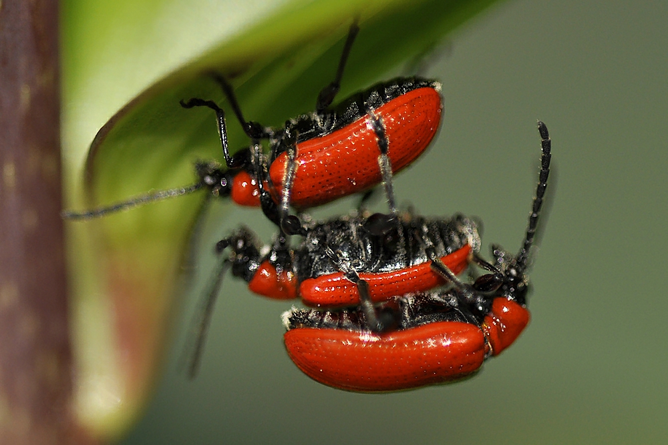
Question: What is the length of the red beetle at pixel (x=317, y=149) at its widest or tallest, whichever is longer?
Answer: 0.4 inches

